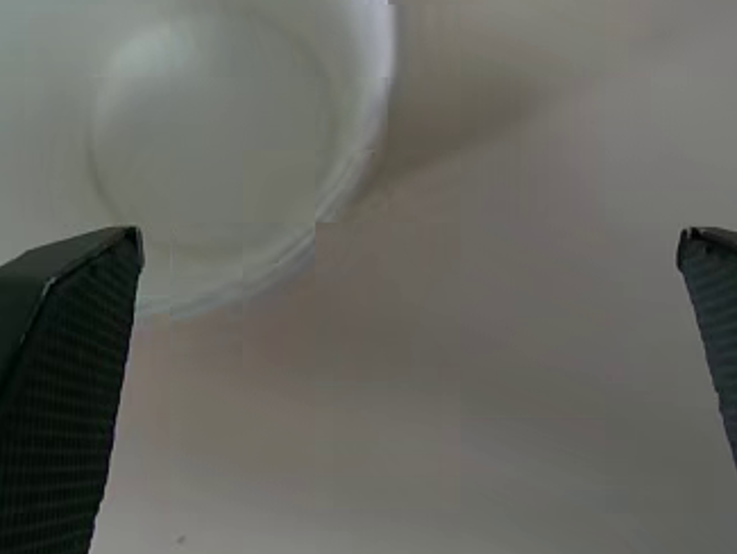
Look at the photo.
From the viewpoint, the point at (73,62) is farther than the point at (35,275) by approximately 0.101 m.
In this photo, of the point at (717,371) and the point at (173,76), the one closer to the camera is the point at (717,371).
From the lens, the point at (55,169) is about 0.179 m away.
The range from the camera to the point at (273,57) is 0.190 m.
